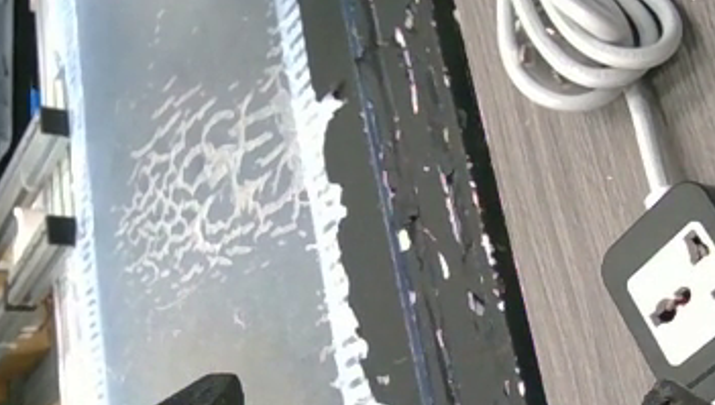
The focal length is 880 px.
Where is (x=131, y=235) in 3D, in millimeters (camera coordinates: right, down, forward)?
(-178, 28, 728)

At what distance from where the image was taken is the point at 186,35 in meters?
0.676

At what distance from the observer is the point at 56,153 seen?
2.966 ft

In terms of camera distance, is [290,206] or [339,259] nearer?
[339,259]

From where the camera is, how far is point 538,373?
0.358 meters

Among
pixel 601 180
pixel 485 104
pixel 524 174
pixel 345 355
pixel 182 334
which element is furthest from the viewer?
pixel 182 334

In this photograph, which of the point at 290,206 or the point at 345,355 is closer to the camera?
the point at 345,355

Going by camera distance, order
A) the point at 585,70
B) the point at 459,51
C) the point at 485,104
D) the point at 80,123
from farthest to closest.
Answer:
1. the point at 80,123
2. the point at 459,51
3. the point at 485,104
4. the point at 585,70

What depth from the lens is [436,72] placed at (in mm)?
426

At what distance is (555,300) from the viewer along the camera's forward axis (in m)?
0.346

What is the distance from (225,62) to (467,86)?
24.3cm

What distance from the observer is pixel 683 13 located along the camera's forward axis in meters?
0.311

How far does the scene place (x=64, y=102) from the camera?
92.0cm

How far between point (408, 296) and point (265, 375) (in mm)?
141

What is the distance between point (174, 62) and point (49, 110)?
25.9cm

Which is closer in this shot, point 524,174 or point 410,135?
point 524,174

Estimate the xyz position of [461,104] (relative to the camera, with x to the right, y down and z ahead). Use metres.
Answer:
(0.049, -0.045, 0.412)

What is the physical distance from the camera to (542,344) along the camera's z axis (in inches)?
13.65

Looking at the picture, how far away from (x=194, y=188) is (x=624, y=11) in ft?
1.250

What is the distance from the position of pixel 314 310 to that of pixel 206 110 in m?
0.203

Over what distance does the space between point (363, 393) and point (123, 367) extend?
0.338 m

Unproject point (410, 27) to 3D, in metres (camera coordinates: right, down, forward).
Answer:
(0.028, -0.086, 0.449)

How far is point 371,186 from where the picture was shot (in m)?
0.455
